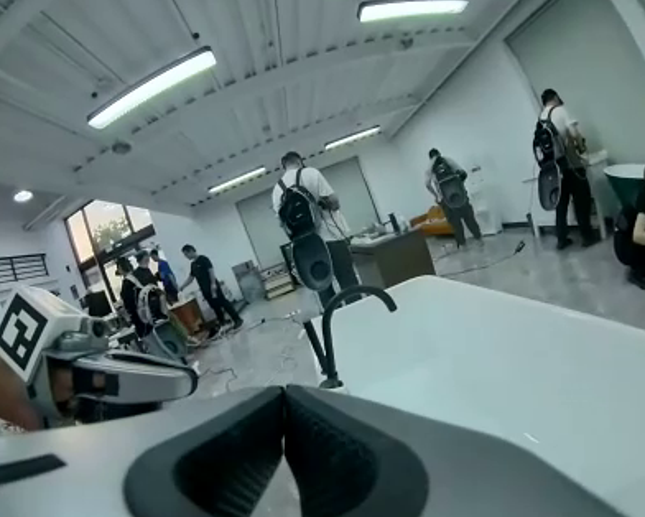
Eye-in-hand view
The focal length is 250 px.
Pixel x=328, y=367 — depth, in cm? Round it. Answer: Around 66 cm.
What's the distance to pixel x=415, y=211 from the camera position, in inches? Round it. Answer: Around 191 in.
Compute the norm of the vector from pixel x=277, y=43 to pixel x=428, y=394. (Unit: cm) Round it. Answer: Around 309 cm.
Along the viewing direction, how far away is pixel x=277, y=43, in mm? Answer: Around 2017 mm.
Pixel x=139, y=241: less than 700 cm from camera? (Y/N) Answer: Y.
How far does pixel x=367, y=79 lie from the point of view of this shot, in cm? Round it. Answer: Around 331 cm.
